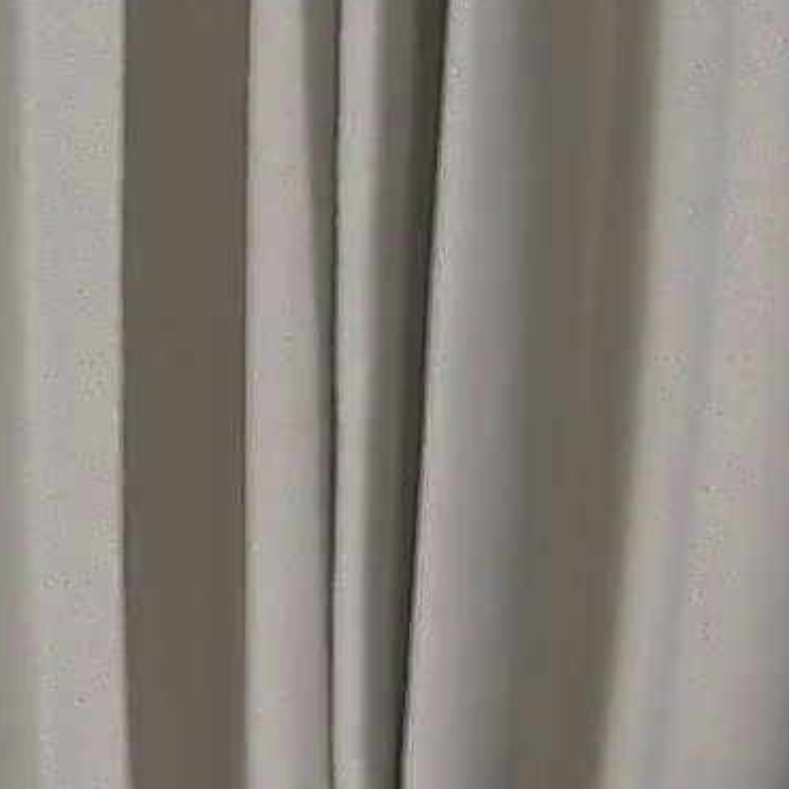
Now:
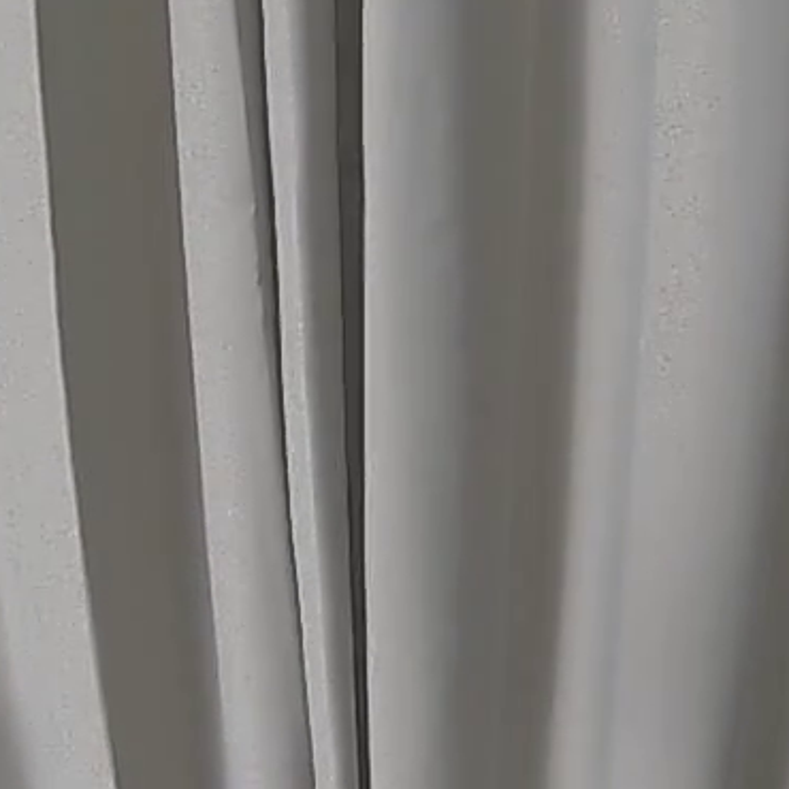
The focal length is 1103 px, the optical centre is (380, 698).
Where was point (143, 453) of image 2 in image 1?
[192, 650]
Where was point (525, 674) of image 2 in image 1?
out of view
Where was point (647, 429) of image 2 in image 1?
[684, 657]
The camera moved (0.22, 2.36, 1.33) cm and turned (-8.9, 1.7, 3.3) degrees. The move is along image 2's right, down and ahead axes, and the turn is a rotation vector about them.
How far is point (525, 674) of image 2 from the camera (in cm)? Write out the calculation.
Match in image 1: out of view, so can't triangulate
Depth: about 77.6 cm
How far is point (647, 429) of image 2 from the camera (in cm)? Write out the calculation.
Match in image 1: (684, 657)
Lens distortion: too large to triangulate
Depth: about 64.7 cm
